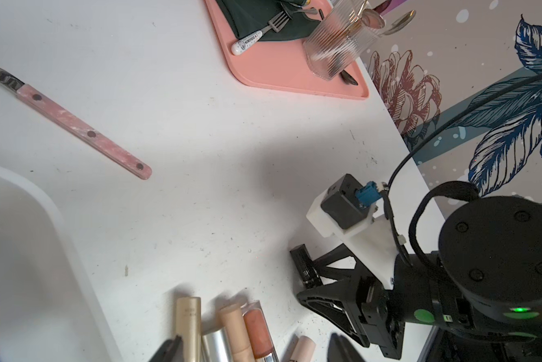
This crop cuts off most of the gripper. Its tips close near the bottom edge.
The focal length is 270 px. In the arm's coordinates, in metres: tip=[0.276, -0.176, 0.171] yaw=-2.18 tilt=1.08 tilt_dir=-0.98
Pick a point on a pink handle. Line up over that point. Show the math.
Pink handle: at (29, 95)
Spot straight below the gripper: (139, 350)
Offset right in the image ≈ -0.121 m
Offset up in the image ≈ 0.168 m
Image right, in the arm's axes = (cos(yaw), sin(yaw)) = (cos(-2.18), sin(-2.18)) = (-0.572, -0.820)
Image up, in the arm's axes = (-sin(yaw), cos(yaw)) = (0.820, -0.572)
Move = offset right · image right + offset up · image up = -0.121 · (-0.572, -0.820) + 0.168 · (0.820, -0.572) = (0.207, 0.003) m
New position = tip + move = (0.276, -0.176) + (0.207, 0.003) = (0.483, -0.173) m
Distance to move = √(0.207² + 0.003²) = 0.207 m
Lined up to begin with (within 0.02 m)? 0.207 ≥ 0.02, so no
